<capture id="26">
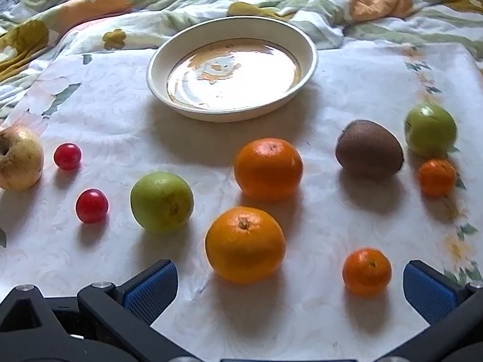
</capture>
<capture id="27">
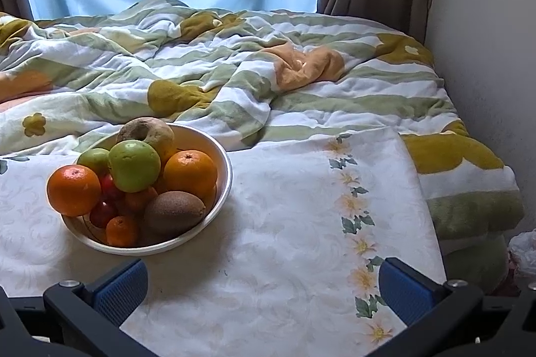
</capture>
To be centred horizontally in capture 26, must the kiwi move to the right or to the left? Left.
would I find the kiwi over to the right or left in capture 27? Left.
